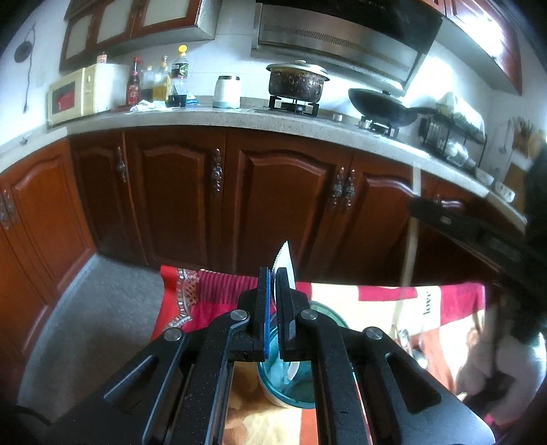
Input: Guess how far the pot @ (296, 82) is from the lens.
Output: 630 mm
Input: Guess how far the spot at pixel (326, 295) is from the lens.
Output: 352 mm
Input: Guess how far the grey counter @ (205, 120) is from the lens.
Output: 551 mm
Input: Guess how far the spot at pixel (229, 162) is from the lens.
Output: 640 mm
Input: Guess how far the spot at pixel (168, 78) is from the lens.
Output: 704 mm
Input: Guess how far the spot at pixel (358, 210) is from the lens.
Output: 713 mm
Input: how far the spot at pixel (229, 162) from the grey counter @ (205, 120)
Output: 157 mm
